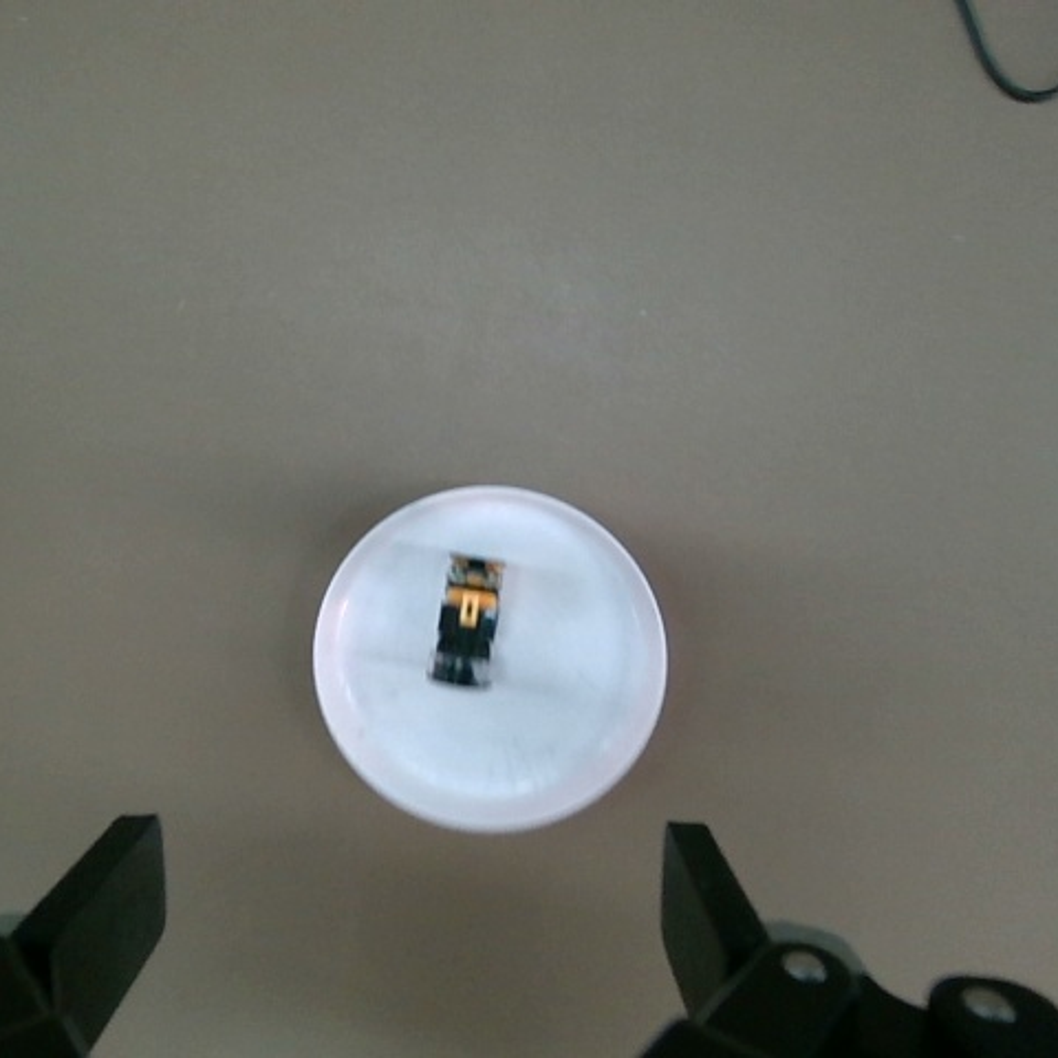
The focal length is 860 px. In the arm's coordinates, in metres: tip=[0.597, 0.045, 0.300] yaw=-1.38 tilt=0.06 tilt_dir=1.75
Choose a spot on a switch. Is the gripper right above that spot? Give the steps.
Switch: at (472, 620)
Going straight down, the gripper lands at: (483, 583)
Offset right in the image ~ -0.006 m
Offset up in the image ~ -0.019 m
Image right, in the arm's axes = (cos(yaw), sin(yaw)) = (cos(-1.38), sin(-1.38)) = (0.190, -0.982)
Image up, in the arm's axes = (-sin(yaw), cos(yaw)) = (0.982, 0.190)
Move = offset right * image right + offset up * image up = -0.006 * (0.190, -0.982) + (-0.019) * (0.982, 0.190) = (-0.020, 0.002) m
Target = tip + move = (0.597, 0.045) + (-0.020, 0.002) = (0.577, 0.047) m
Length of the move = sqrt((-0.020)**2 + 0.002**2) = 0.02010 m
Lined up (within 0.02 m)? 0.02010 >= 0.02, so no
